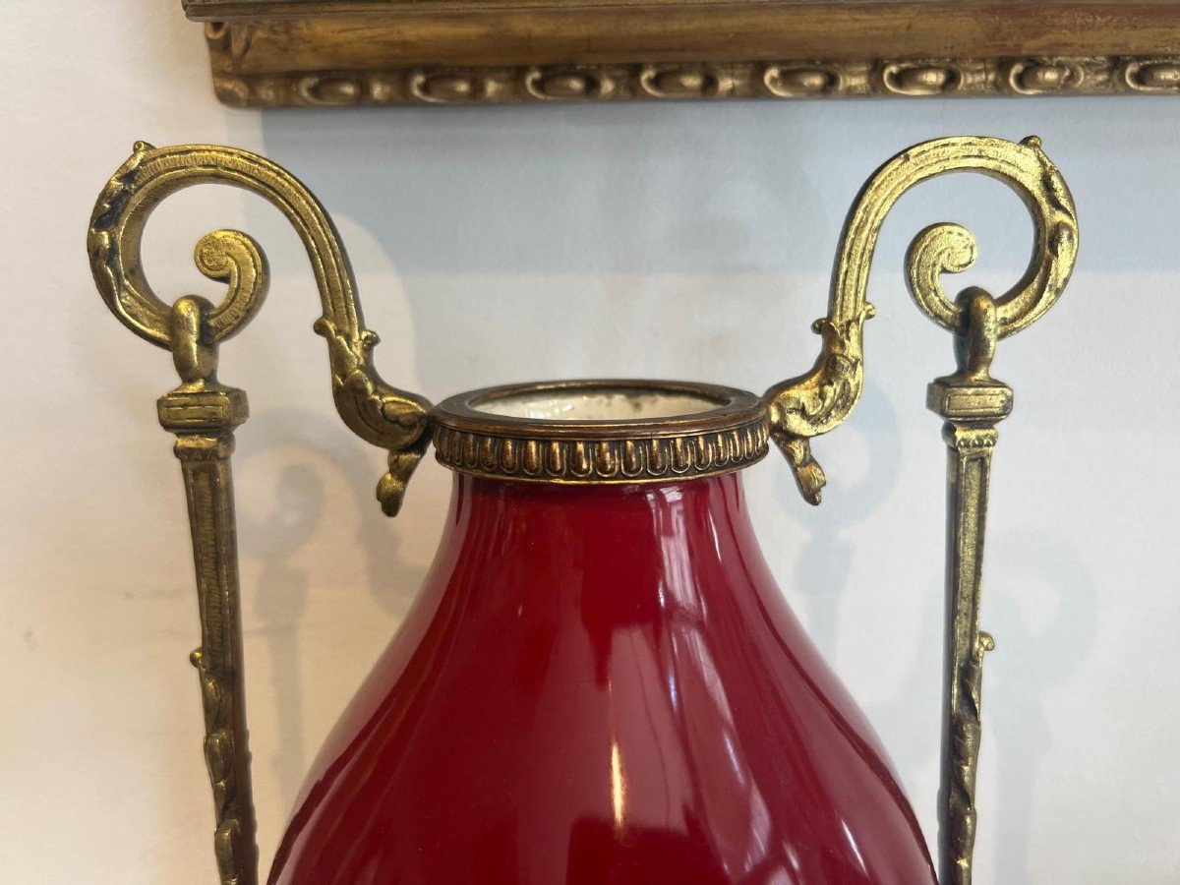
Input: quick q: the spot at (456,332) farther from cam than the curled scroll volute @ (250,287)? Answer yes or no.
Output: Yes.
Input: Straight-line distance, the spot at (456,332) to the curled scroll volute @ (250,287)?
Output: About 13.8 cm.
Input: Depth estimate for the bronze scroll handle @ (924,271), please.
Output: About 46.0 cm.
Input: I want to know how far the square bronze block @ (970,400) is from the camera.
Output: About 46.4 cm.
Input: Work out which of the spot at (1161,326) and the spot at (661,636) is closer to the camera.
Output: The spot at (661,636).
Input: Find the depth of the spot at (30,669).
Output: About 60.5 cm.
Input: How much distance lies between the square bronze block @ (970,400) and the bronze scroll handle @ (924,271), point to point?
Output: About 4.1 cm.
